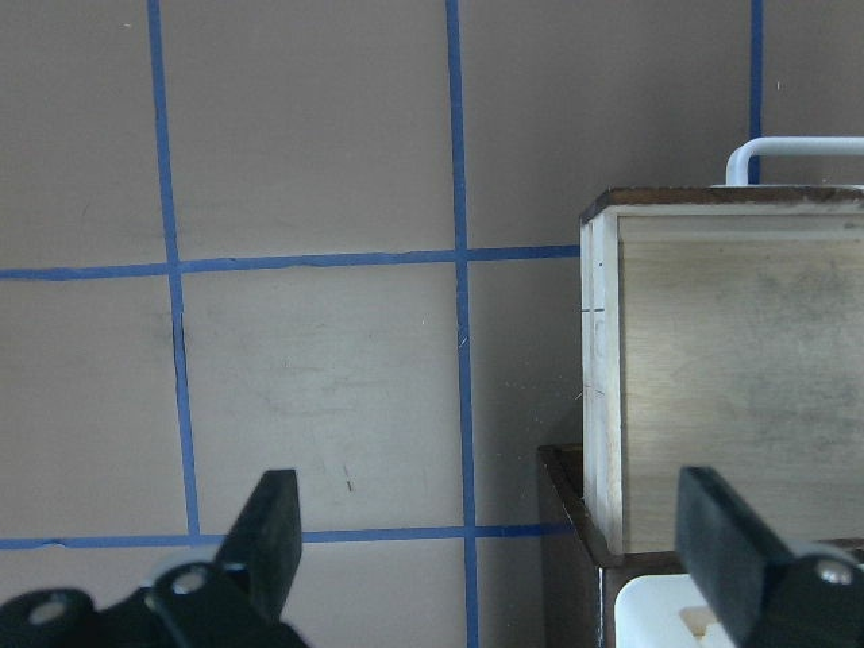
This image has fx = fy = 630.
> Lateral offset, tool tip to the handle @ x=766, y=145? Measure in inches. Round it. Just the number. Use signs: + is right.
7
> How much approach distance remains between the fingertips and the handle @ x=766, y=145? Measure in inches. Round it. Just the number.
9
